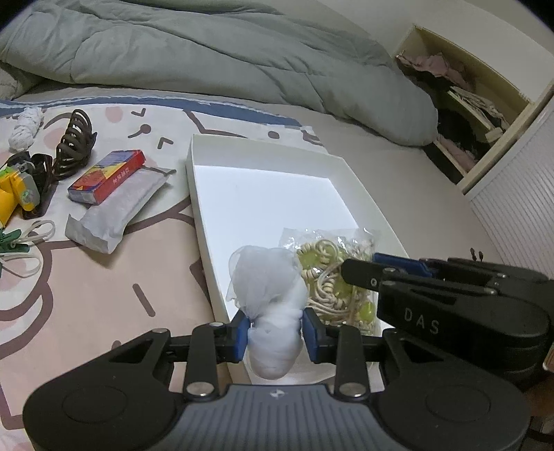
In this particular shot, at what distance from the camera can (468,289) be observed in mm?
96

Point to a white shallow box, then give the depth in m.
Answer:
[277,194], 0.375 m

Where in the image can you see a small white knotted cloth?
(26, 127)

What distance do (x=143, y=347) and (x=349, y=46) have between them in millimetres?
1210

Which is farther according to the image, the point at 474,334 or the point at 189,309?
the point at 189,309

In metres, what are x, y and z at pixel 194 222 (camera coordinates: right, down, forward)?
(-0.095, -0.035, 0.289)

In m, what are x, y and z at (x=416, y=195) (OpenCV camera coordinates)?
(0.416, -0.172, 0.675)

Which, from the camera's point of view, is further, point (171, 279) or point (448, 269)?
point (171, 279)

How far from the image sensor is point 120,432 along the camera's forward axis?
0.126ft

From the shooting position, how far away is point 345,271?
16.8 centimetres

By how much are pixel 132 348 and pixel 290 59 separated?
750 mm

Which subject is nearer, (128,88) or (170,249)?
(170,249)

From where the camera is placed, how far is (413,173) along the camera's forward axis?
79.4 centimetres

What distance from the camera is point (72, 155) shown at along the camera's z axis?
0.725 ft

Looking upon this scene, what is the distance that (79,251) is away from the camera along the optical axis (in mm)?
204

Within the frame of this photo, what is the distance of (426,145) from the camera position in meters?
1.066

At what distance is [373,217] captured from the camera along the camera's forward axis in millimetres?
389

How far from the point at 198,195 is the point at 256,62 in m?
0.520

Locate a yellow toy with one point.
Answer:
[19,194]

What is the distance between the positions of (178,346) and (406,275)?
11.0cm

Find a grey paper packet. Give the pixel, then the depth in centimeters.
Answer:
[114, 208], 22.7 centimeters

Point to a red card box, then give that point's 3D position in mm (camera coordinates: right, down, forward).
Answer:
(107, 175), at (-185, -85, 231)
